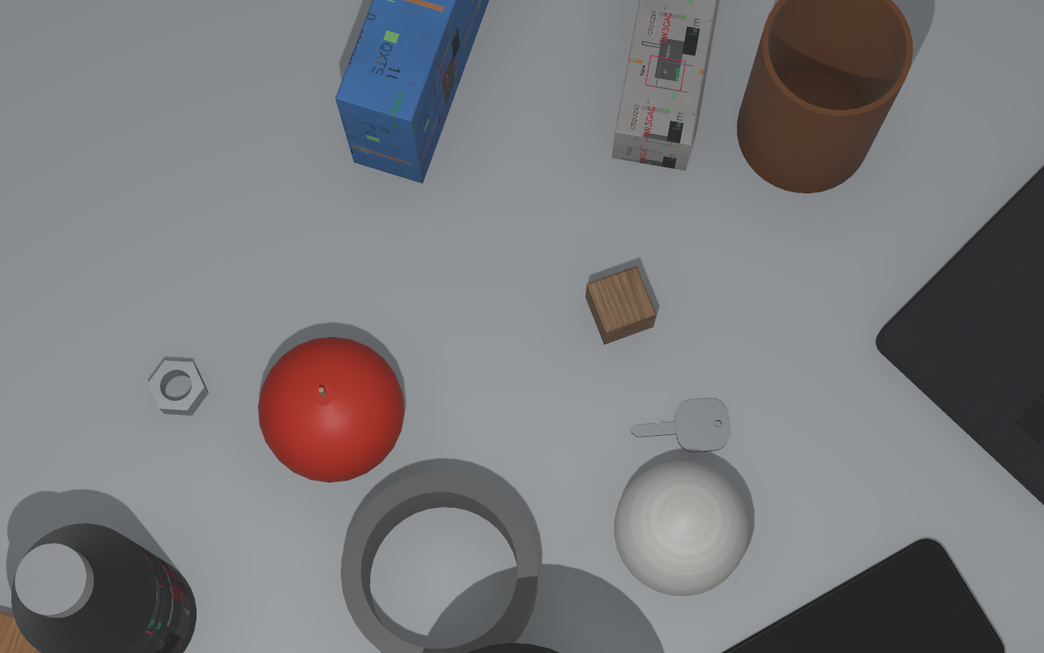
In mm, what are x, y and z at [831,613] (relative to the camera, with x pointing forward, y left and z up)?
(881, -156, -144)

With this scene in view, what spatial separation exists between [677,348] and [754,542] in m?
0.11

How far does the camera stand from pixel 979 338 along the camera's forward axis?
91.3 centimetres

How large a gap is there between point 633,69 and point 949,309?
208 millimetres

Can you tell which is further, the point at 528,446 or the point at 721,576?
the point at 528,446

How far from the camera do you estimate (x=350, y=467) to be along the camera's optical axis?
33.96 inches

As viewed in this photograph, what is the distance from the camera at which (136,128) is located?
3.149 feet

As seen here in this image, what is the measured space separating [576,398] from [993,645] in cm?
24.4

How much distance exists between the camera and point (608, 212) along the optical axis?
94.5 centimetres

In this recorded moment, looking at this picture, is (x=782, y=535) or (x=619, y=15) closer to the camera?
(x=782, y=535)

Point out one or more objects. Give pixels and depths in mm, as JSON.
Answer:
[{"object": "ball", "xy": [681, 527], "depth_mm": 834}, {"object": "key", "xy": [693, 426], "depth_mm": 911}]

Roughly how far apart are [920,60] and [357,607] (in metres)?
0.43

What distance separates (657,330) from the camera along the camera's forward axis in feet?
3.04

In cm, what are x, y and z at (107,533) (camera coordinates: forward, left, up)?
(78.4, 18.6, -9.3)

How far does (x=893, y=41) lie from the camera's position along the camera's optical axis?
87.0 centimetres

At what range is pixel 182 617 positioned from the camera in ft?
2.81

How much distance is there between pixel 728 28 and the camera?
97.2cm
